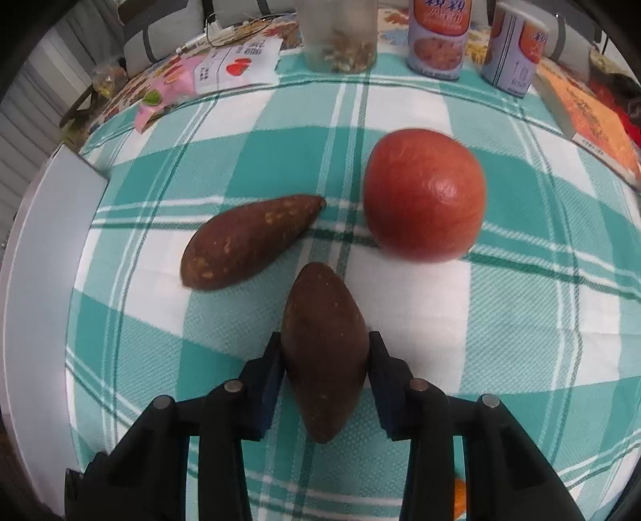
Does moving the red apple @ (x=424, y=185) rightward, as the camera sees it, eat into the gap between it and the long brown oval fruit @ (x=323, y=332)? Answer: no
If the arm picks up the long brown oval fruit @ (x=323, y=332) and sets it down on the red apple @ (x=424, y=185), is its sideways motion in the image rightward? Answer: yes
